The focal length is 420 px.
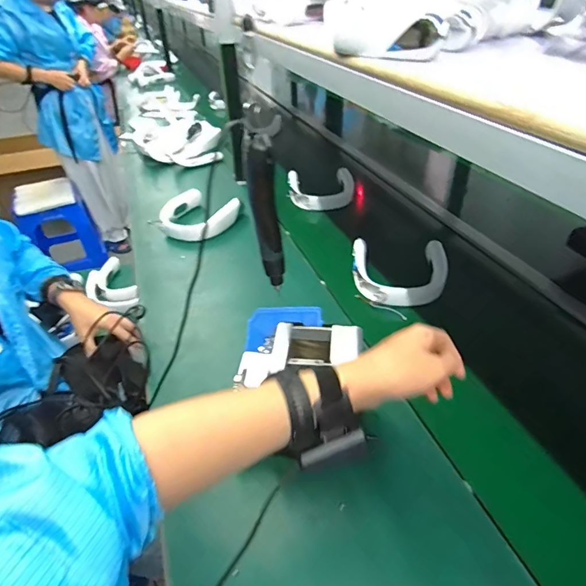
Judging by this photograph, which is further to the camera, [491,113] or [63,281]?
[63,281]

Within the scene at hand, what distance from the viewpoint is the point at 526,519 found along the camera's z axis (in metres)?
0.715

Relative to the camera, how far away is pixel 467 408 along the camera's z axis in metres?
0.866

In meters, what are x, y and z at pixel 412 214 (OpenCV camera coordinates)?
(0.641, -0.420, 2.290)

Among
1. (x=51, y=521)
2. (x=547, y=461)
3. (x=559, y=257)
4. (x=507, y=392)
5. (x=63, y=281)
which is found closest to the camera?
(x=51, y=521)

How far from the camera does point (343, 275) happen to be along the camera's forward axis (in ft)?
4.362

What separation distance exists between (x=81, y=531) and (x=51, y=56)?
2465 millimetres

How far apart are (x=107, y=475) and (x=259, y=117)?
183.4 cm

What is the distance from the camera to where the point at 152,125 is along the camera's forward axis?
1882 millimetres

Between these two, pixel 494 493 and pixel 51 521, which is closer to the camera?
pixel 51 521

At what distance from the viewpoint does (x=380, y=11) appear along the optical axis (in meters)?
0.918

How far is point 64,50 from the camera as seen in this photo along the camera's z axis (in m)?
2.095

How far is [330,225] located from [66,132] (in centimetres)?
170.3

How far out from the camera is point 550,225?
5.221ft

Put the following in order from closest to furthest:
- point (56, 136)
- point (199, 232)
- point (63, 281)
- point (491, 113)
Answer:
point (491, 113)
point (63, 281)
point (199, 232)
point (56, 136)

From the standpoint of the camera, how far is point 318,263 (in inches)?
53.20

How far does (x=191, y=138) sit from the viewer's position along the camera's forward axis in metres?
1.731

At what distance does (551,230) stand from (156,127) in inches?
65.54

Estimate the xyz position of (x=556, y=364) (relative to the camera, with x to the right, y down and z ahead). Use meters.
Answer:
(0.485, 0.131, 0.790)

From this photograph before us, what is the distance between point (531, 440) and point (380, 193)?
6.158ft

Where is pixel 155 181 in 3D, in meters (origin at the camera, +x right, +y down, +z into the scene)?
(-0.506, -0.411, 1.556)

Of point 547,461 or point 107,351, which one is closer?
point 547,461

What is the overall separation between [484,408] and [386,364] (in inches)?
21.09
